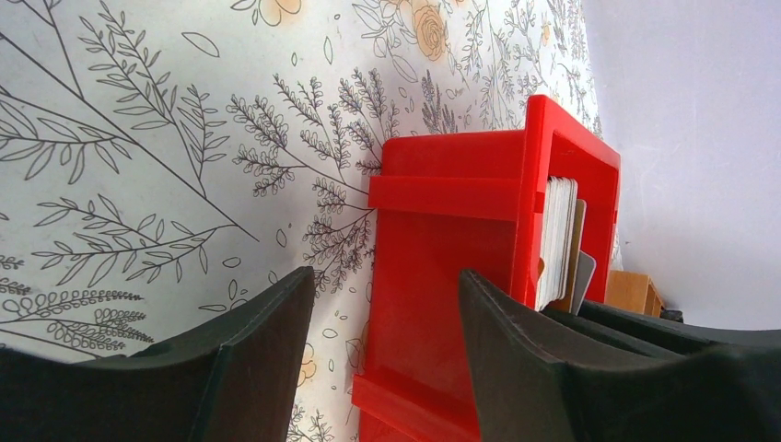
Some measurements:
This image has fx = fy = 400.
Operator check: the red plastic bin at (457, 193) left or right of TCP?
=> right
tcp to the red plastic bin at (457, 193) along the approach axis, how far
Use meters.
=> 0.024 meters
